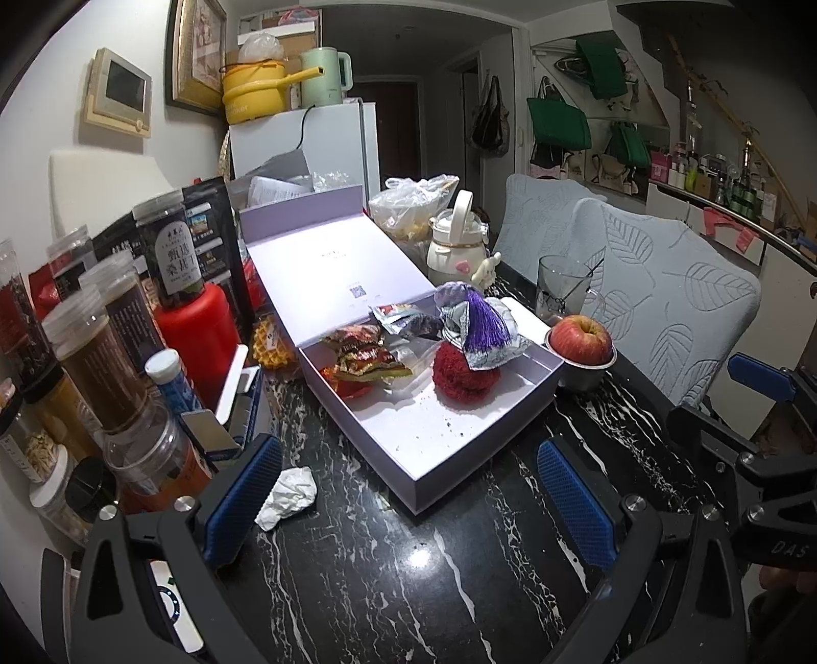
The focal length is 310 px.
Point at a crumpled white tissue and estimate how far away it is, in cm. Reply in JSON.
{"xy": [288, 495], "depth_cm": 24.4}
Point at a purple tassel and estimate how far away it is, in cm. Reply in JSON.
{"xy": [483, 321], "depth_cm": 33.4}
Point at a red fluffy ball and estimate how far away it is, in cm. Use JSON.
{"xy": [462, 381], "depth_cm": 33.1}
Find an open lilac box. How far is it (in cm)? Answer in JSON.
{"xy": [403, 424], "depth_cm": 33.1}
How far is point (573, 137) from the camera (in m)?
1.455
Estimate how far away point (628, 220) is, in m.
0.492
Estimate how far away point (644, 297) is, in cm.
46.1
